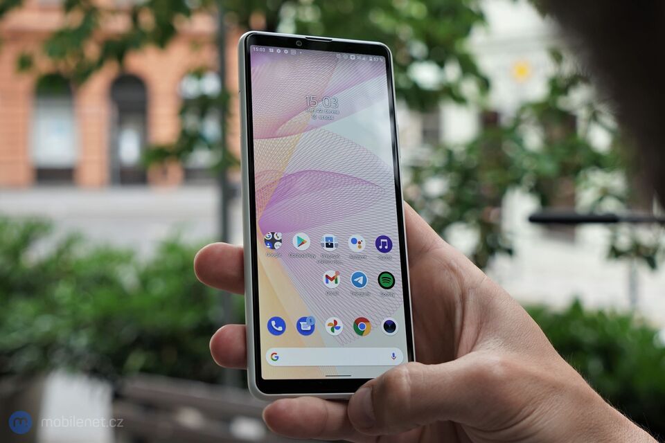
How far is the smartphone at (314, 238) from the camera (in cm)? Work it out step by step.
Edge pixels: (321, 36), (331, 398)
Actual size across the view ≈ 14.8 cm
Size in the image = √((331 − 321)² + (398 − 36)²) = 362 px
Focal length ≈ 910 px
Distance = focal length × actual size ÷ size in the image = 910 × 14.8 ÷ 362 = 37.2 cm
